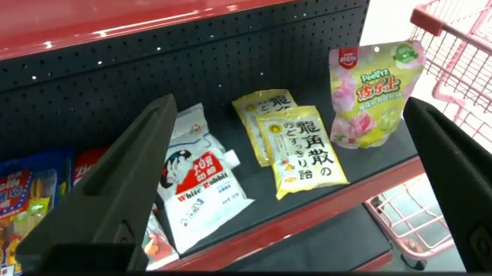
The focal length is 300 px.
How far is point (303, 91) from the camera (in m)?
0.703
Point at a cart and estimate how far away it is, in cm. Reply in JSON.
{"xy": [479, 24], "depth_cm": 76.5}
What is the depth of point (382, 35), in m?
0.745
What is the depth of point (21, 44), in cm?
15.3
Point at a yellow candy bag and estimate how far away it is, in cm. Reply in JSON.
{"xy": [307, 168], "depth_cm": 53.4}
